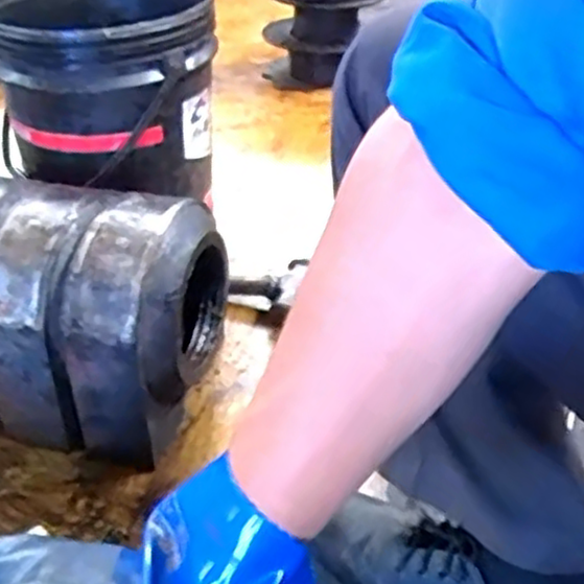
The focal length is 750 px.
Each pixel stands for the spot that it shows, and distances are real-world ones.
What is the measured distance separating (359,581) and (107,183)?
0.567m

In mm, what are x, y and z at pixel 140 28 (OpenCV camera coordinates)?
(-180, -313, 858)

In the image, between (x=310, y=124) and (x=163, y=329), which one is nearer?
(x=163, y=329)

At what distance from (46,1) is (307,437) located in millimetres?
983

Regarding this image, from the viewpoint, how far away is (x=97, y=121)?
90.6 centimetres

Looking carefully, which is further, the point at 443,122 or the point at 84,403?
the point at 84,403

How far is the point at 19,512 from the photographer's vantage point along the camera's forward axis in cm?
75.7

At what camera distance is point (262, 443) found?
1.175 ft

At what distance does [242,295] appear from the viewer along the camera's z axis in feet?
3.326

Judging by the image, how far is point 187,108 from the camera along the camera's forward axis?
0.970 metres

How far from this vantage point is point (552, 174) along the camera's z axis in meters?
0.285

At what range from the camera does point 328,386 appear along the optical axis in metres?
0.340

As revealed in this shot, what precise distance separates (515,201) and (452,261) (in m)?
0.041

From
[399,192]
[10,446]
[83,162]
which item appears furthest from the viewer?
[83,162]

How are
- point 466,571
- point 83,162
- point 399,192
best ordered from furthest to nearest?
point 83,162
point 466,571
point 399,192

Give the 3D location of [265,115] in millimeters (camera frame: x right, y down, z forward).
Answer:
(-60, -403, 1675)

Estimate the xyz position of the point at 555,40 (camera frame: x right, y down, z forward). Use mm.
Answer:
(93, -89, 264)

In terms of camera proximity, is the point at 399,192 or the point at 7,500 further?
the point at 7,500

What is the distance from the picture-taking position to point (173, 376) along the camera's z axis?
76.2 cm

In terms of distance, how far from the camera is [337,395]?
1.117ft

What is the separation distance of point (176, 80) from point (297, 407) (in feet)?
2.177

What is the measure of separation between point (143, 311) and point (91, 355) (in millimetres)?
70
